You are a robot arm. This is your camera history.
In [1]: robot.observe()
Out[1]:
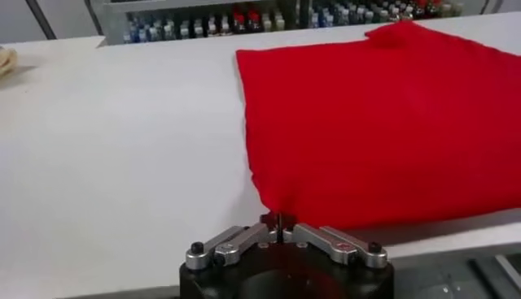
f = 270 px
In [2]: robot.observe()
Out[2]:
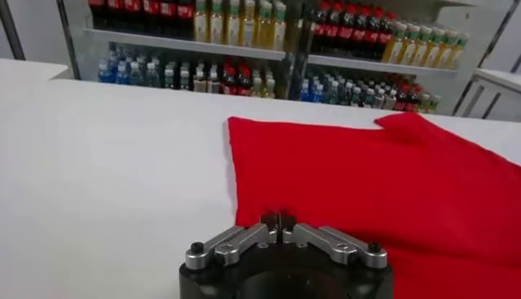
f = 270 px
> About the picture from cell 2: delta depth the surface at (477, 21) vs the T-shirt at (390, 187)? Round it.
It's 98 centimeters farther away.
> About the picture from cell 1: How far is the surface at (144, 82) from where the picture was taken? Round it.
Its depth is about 53 centimeters.
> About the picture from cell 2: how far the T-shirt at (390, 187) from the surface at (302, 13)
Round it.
Roughly 98 centimeters in a straight line.
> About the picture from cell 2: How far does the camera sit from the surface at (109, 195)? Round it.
About 30 centimeters.
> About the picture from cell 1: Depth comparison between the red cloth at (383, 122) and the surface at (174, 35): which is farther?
It would be the surface at (174, 35).
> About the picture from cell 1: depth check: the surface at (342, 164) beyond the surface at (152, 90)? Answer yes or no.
no
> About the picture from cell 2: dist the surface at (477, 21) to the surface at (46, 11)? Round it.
Close to 240 centimeters.
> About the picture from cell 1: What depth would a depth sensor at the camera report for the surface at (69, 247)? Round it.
Somewhere near 28 centimeters.
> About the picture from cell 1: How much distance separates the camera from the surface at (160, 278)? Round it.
I'd estimate 25 centimeters.
